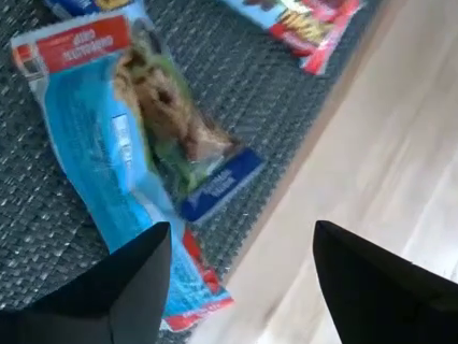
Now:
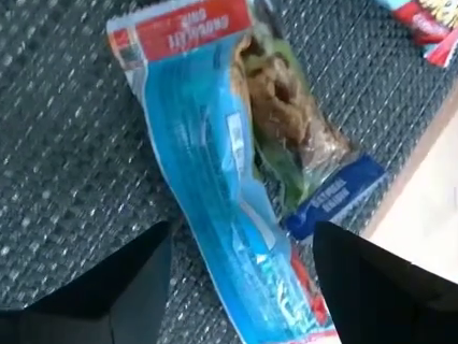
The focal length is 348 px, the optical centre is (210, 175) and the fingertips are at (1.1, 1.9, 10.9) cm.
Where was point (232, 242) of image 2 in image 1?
[126, 224]
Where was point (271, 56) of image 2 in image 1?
[151, 67]
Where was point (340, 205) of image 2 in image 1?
[226, 191]
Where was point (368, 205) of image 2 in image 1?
[258, 192]
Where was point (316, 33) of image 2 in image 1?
[206, 46]
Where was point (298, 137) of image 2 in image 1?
[180, 134]
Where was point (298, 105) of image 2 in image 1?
[178, 108]
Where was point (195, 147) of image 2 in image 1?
[88, 145]
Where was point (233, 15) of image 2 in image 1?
[116, 35]
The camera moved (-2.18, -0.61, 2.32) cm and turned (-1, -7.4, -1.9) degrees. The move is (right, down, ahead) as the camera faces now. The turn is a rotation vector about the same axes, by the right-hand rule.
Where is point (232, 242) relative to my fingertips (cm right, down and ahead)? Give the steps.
Same point in image 1: (126, 224)
Lens distortion: small
Without the rotation = (126, 224) rotated by (1, 7.4, 1.9) degrees = (171, 215)
Parallax in x = 171 - 232 = -61 px
Pixels from centre = 171 - 210 = -39 px
Depth = (focal length * move right - pixels from centre * move ahead) / parallax = (348 * (-2.18) - (-39) * 2.32) / (-61) = (-758.64 - (-90.48)) / (-61) = -668.16 / (-61) = 11.0 cm
Right of the camera = (x - centre x) * depth / focal length = (232 - 210) * 11.0 / 348 = 0.7 cm
Down from the camera = (y - centre y) * depth / focal length = (242 - 175) * 11.0 / 348 = 2.1 cm
From the fingertips = (right, down, depth) - fingertips = (0.7, 2.1, 11.0) - (1.1, 1.9, 10.9) = (-0.4, 0.2, 0.1) cm
Between the fingers? yes
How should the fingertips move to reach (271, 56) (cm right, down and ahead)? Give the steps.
Same point in image 1: (151, 67)
Lens distortion: small
Without the rotation = (151, 67) rotated by (1, 7.4, 1.9) degrees = (200, 61)
Parallax in x = 200 - 271 = -71 px
Pixels from centre = 200 - 210 = -10 px
Depth = (focal length * move right - pixels from centre * move ahead) / parallax = (348 * (-2.18) - (-10) * 2.32) / (-71) = (-758.64 - (-23.2)) / (-71) = -735.44 / (-71) = 10.4 cm
Right of the camera = (x - centre x) * depth / focal length = (271 - 210) * 10.4 / 348 = 1.8 cm
Down from the camera = (y - centre y) * depth / focal length = (56 - 175) * 10.4 / 348 = -3.6 cm
From the fingertips = (right, down, depth) - fingertips = (1.8, -3.6, 10.4) - (1.1, 1.9, 10.9) = (0.7, -5.5, -0.5) cm
Between the fingers? no
